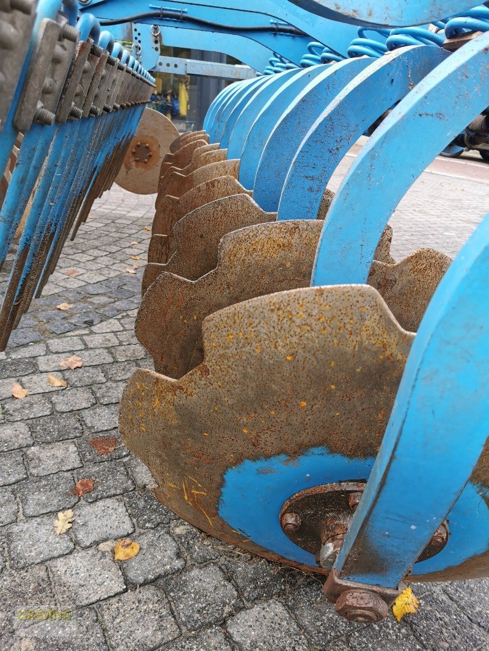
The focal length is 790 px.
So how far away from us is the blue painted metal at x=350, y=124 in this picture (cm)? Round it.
124 centimetres

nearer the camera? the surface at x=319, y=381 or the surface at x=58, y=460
the surface at x=319, y=381

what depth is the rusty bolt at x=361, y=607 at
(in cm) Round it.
90 centimetres

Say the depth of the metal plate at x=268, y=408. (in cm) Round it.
89 centimetres

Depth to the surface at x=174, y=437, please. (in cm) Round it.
95 centimetres

